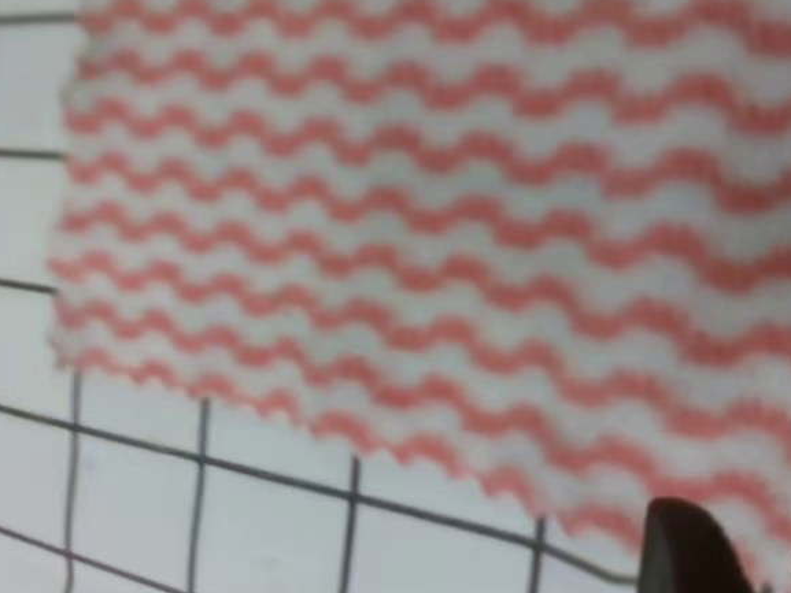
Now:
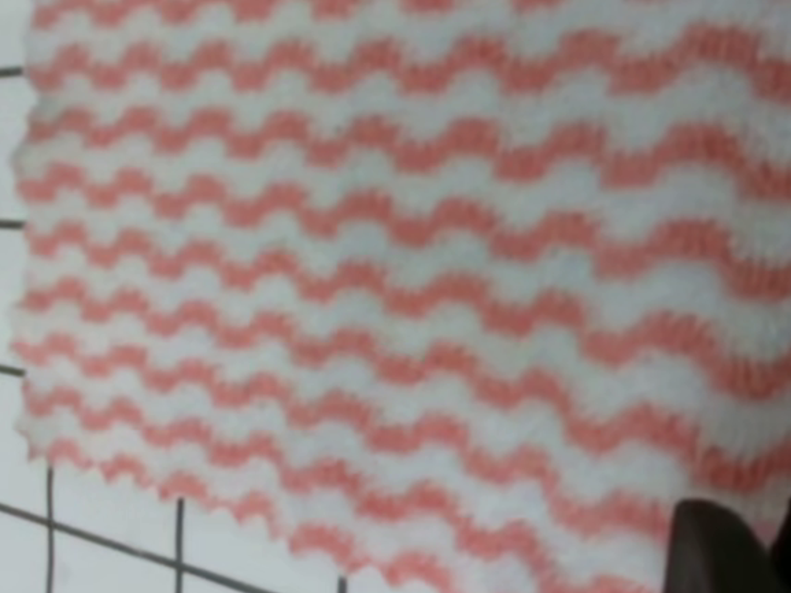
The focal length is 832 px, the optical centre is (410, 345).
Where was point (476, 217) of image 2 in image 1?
[496, 147]
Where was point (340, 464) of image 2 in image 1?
[359, 361]
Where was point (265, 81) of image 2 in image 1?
[310, 30]
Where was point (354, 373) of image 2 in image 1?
[379, 283]
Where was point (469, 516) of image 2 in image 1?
[476, 402]
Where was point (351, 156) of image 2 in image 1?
[386, 94]
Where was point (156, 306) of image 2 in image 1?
[193, 226]
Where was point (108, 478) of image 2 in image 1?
[138, 382]
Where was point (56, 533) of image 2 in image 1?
[81, 436]
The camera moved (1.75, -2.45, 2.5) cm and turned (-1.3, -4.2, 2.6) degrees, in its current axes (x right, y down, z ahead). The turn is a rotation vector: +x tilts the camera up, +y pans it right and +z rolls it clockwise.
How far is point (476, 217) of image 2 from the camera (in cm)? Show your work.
Match in image 1: (496, 147)
Lens distortion: small
Corrected for the turn = (496, 147) rotated by (1.3, 4.2, -2.6) degrees = (549, 120)
Shift in y = 120 - 217 = -97 px
Pixels from centre = 120 - 345 = -225 px
Depth = (focal length * move down - pixels from centre * move ahead) / shift = (832 * (-2.45) - (-225) * 2.5) / (-97) = (-2038.4 - (-562.5)) / (-97) = -1475.9 / (-97) = 15.2 cm
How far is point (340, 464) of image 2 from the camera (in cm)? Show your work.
Match in image 1: (359, 361)
Lens distortion: small
Corrected for the turn = (359, 361) rotated by (1.3, 4.2, -2.6) degrees = (420, 343)
Shift in y = 343 - 464 = -121 px
Pixels from centre = 343 - 345 = -2 px
Depth = (focal length * move down - pixels from centre * move ahead) / shift = (832 * (-2.45) - (-2) * 2.5) / (-121) = (-2038.4 - (-5)) / (-121) = -2033.4 / (-121) = 16.8 cm
